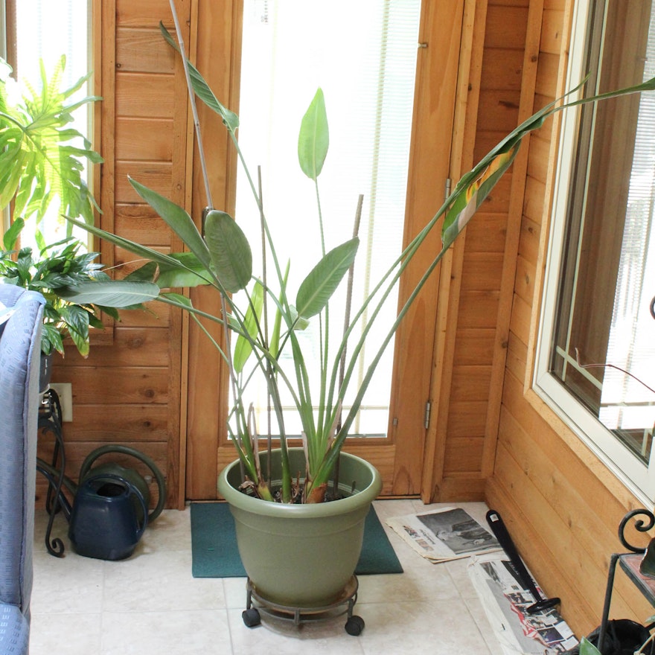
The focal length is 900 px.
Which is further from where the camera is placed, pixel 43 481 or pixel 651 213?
pixel 43 481

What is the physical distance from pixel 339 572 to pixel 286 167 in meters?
1.18

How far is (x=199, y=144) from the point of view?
2.19 m

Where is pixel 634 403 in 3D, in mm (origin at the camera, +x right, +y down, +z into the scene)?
(687, 171, 2020)

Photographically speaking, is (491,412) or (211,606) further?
(491,412)

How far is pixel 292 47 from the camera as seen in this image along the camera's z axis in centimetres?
260

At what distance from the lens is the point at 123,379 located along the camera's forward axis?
2773mm

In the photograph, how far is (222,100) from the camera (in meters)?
2.61

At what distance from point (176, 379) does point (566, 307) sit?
3.88 ft

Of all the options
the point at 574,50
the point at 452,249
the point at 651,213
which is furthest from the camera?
the point at 452,249

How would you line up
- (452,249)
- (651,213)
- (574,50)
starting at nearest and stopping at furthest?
1. (651,213)
2. (574,50)
3. (452,249)

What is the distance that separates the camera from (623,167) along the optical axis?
6.86 ft

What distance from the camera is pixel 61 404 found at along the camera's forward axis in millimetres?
2756

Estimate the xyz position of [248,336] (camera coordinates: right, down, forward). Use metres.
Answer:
(-0.19, 0.02, 2.15)

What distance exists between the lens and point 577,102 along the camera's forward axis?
1663 millimetres

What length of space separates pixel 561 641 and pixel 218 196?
5.12 ft

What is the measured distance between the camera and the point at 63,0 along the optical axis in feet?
8.09

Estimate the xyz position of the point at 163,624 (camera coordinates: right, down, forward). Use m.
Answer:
(-0.43, 0.77, 2.35)

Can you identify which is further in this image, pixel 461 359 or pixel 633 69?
pixel 461 359

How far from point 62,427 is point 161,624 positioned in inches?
29.1

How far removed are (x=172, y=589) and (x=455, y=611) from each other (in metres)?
0.78

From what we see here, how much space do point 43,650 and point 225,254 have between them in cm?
109

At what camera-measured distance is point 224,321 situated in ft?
7.36
